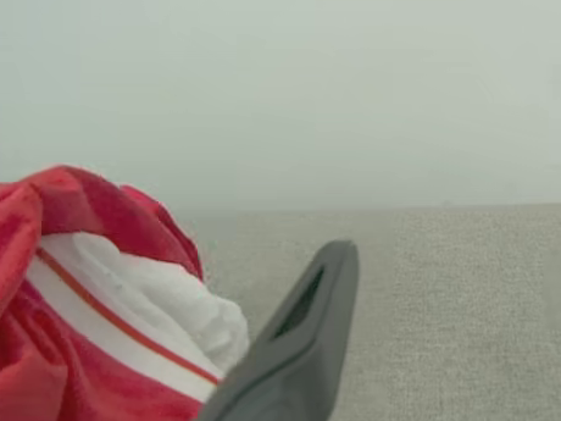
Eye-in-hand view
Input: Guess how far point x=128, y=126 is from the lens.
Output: 732 millimeters
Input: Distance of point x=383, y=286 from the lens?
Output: 390 millimeters
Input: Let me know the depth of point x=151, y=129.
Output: 728 millimeters
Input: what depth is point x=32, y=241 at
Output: 239 millimeters
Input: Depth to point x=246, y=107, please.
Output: 686 millimeters
